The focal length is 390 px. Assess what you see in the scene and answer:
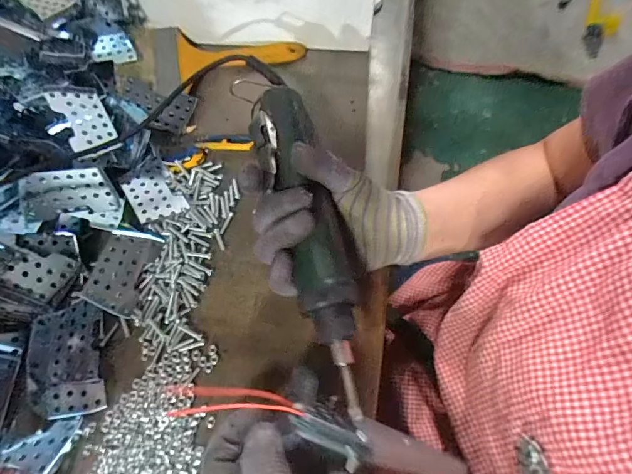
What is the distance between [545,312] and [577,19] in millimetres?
1504

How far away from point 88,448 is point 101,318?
0.096 m

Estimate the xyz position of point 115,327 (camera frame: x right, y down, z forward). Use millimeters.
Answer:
(-166, 75, 320)

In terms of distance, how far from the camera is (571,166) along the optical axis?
339mm

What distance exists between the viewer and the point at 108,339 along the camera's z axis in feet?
1.037

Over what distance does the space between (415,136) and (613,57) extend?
2.606ft

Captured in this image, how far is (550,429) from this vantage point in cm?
22.1

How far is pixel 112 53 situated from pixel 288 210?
288 millimetres

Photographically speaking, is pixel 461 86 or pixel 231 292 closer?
pixel 231 292

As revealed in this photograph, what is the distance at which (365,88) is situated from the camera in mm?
413

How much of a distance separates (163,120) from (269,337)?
240 mm

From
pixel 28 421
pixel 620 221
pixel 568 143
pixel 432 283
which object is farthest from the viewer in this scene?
pixel 432 283

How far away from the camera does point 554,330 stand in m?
0.244

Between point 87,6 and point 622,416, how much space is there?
543mm

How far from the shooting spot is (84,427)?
290 millimetres

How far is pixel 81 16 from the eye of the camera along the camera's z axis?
0.392 m

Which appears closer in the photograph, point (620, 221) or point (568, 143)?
point (620, 221)

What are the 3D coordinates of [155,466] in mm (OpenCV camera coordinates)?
(-114, 163, 274)

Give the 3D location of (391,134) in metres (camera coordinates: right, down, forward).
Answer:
(0.079, -0.107, 0.404)

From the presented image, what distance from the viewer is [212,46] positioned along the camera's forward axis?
43.8 centimetres

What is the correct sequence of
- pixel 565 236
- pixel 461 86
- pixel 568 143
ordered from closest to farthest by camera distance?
pixel 565 236 < pixel 568 143 < pixel 461 86

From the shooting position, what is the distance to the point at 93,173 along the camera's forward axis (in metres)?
0.347
